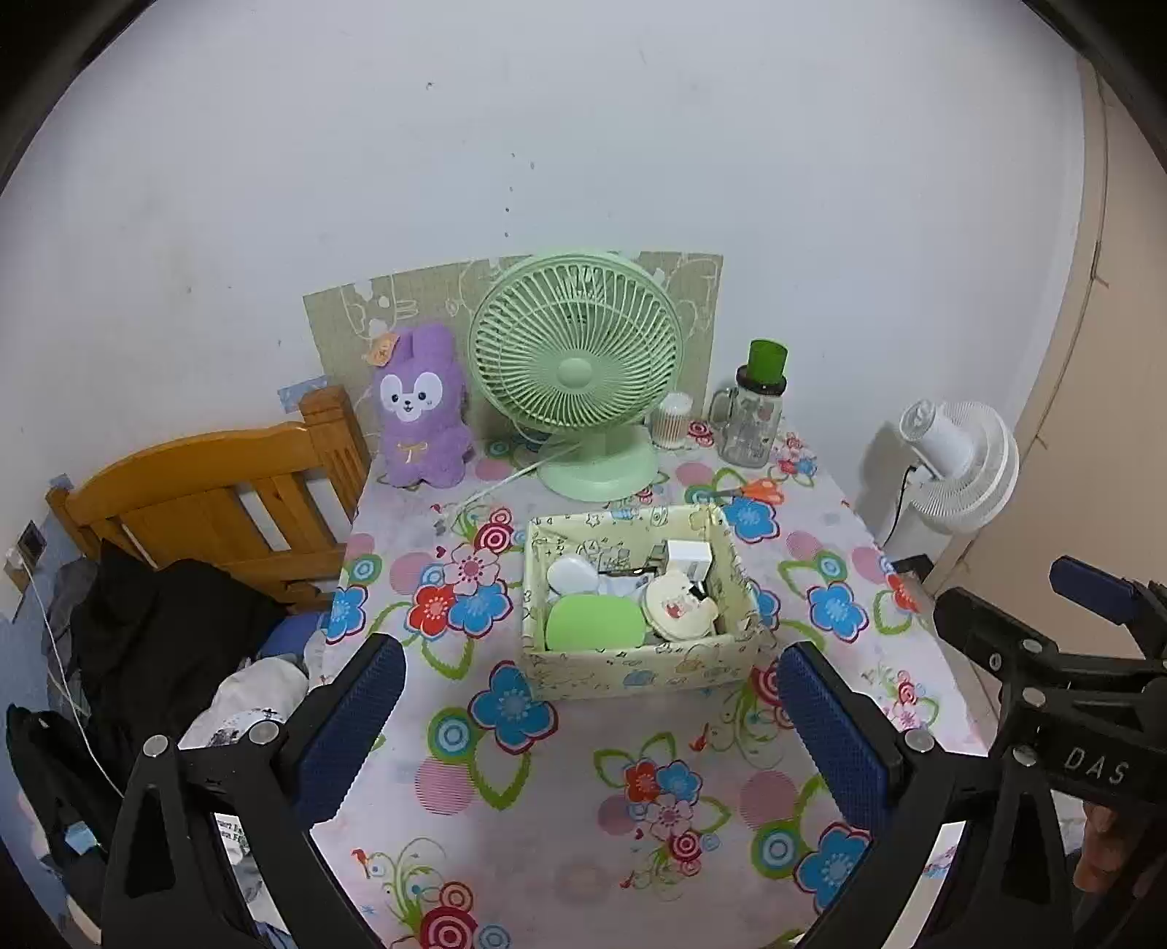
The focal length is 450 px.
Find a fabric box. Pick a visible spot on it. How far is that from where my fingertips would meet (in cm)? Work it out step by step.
Where the fingertips would meet: pixel (587, 626), depth ≈ 13.1 cm
Fabric box: pixel (613, 539), depth ≈ 45.7 cm
Ahead = object depth − fingertip depth = 45.7 − 13.1 = 32.6 cm
Right of the fingertips ≈ 2.6 cm
Down from the fingertips ≈ -0.5 cm
Straight-line distance = √(ahead² + right² + down²) = √(32.6² + 2.6² + (-0.5)²) = 32.7 cm
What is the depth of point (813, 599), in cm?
47.4
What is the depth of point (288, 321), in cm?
50.1
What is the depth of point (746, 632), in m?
0.339
